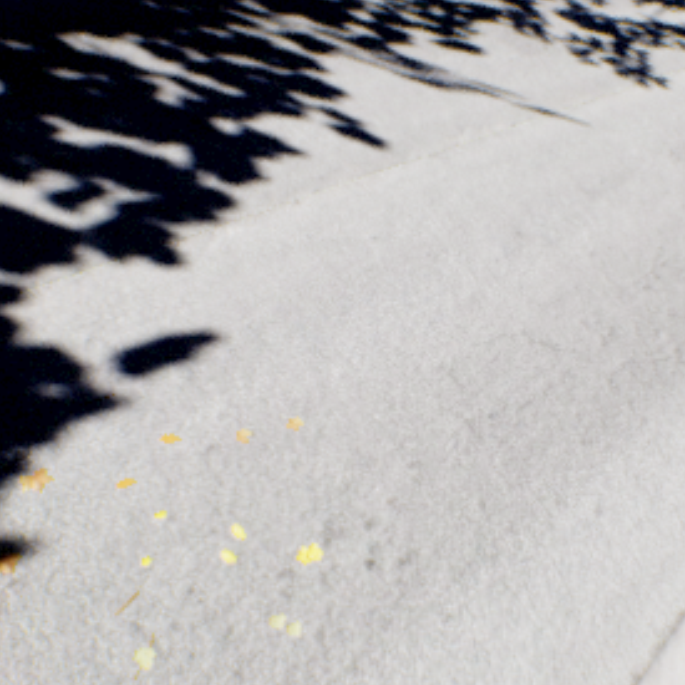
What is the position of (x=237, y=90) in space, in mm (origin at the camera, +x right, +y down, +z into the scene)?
(-865, -2215, 7350)

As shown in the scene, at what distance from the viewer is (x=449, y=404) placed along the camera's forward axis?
5.12 m

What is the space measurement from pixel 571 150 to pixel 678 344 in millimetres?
2785

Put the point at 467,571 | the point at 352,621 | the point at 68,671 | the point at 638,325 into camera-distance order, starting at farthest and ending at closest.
1. the point at 638,325
2. the point at 467,571
3. the point at 352,621
4. the point at 68,671

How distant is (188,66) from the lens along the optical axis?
7473 mm

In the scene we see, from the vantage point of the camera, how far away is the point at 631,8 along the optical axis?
11.6 metres

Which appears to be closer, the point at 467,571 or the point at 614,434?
the point at 467,571

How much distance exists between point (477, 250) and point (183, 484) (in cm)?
315

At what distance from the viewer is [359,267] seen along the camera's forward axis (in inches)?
233

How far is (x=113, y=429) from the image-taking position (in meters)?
4.55

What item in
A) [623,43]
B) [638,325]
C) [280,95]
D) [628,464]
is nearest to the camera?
[628,464]

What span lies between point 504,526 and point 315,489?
1.11 metres

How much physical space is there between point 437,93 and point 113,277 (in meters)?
4.27

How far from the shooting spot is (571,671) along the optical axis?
394cm

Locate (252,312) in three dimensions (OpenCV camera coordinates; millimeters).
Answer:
(-546, -192, 5385)

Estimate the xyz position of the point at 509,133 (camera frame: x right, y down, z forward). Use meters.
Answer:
(1.71, -2.11, 7.91)

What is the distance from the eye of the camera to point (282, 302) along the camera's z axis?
5.50 meters

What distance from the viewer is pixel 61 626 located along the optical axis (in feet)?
12.3

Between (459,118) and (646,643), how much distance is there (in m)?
5.45

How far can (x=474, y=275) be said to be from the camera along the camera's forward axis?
6.14 metres

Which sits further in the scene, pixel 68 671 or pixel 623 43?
pixel 623 43

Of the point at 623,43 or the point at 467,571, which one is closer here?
the point at 467,571

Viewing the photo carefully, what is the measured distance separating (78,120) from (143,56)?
1.26 m
